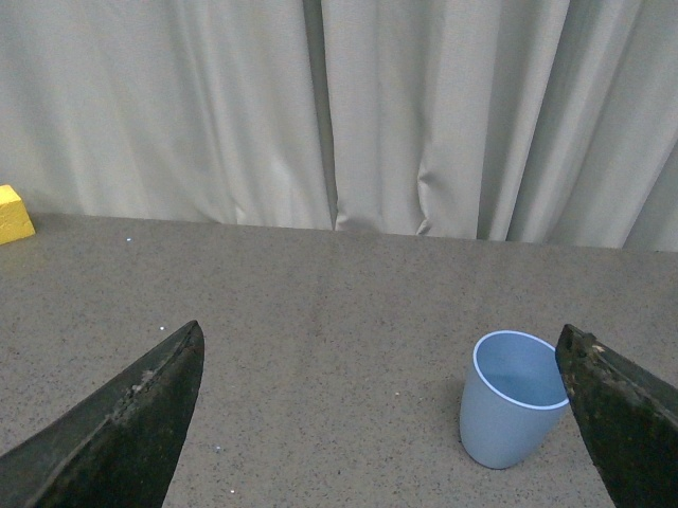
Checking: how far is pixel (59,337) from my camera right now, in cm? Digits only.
46.6
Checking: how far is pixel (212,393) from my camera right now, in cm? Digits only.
41.8
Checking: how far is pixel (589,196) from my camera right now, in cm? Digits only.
68.1
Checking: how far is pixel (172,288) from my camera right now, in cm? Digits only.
54.9
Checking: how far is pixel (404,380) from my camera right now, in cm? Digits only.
44.4
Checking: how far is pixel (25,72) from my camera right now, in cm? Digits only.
55.6
